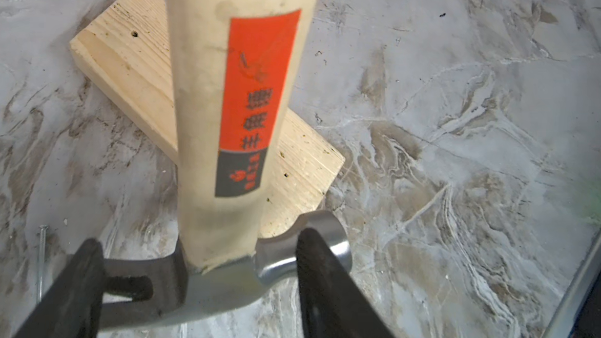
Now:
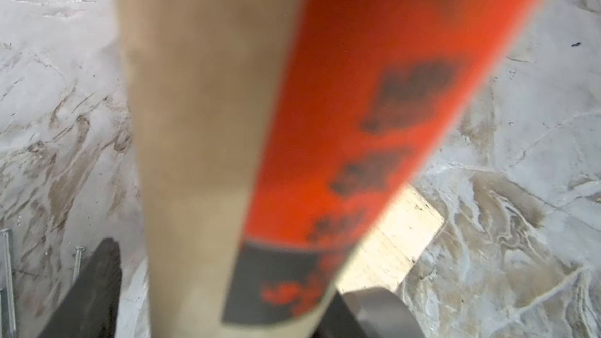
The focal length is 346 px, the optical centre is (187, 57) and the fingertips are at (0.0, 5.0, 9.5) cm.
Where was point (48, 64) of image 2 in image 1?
out of view
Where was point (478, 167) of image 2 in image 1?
[374, 118]
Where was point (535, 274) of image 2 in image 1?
[415, 194]
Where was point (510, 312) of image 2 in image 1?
[398, 225]
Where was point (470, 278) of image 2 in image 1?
[370, 204]
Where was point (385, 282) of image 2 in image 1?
[302, 212]
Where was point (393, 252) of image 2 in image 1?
[308, 189]
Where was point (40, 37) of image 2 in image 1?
out of view
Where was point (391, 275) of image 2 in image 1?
[307, 206]
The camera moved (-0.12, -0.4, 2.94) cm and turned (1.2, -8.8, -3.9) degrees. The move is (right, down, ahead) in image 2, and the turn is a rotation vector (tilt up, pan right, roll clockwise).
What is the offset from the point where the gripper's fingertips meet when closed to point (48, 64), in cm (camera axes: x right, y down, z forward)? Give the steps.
Same point in image 1: out of view, so can't triangulate
Estimated depth: about 27.3 cm
Right of the camera = (x - centre x) * depth / focal length = (48 - 187) * 27.3 / 346 = -11.0 cm
Down from the camera = (y - centre y) * depth / focal length = (64 - 57) * 27.3 / 346 = 0.6 cm
From the fingertips = (right, down, depth) - fingertips = (-11.0, 0.6, 27.3) - (0.0, 5.0, 9.5) = (-11.0, -4.4, 17.8) cm
Between the fingers? no
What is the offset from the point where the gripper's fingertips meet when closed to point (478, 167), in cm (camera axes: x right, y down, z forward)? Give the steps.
Same point in image 1: (374, 118)
Lens distortion: small
With the camera's turn undone = (374, 118) rotated by (-1.2, 8.8, 3.9) degrees = (445, 148)
Shift in x = 445 - 478 = -33 px
Pixels from centre = 445 - 187 = 258 px
Depth = (focal length * move right - pixels from centre * move ahead) / shift = (346 * (-0.12) - 258 * 2.94) / (-33) = (-41.52 - 758.52) / (-33) = -800.04 / (-33) = 24.2 cm
Right of the camera: about 20.4 cm
Down from the camera: about 7.2 cm
From the fingertips = (right, down, depth) - fingertips = (20.4, 7.2, 24.2) - (0.0, 5.0, 9.5) = (20.4, 2.2, 14.7) cm
Between the fingers? no
